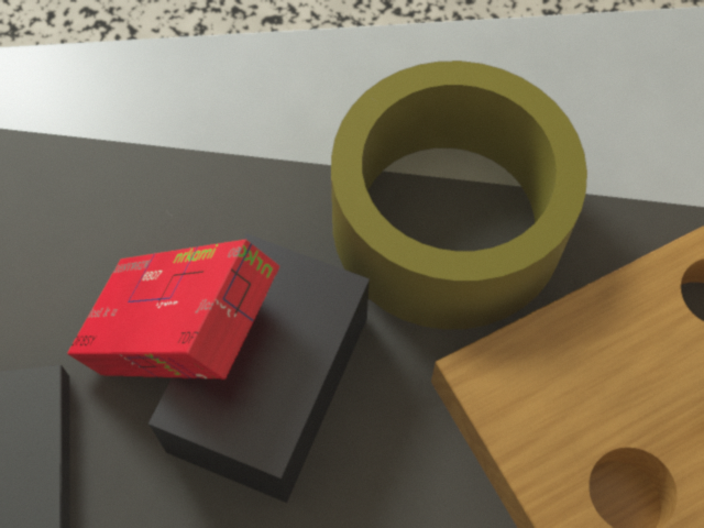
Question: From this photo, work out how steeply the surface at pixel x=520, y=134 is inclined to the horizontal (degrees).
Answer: 90°.

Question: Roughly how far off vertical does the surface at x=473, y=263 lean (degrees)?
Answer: 90°.

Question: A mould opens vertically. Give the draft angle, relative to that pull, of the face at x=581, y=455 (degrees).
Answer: 90°.

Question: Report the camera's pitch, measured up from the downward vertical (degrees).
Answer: 26°.

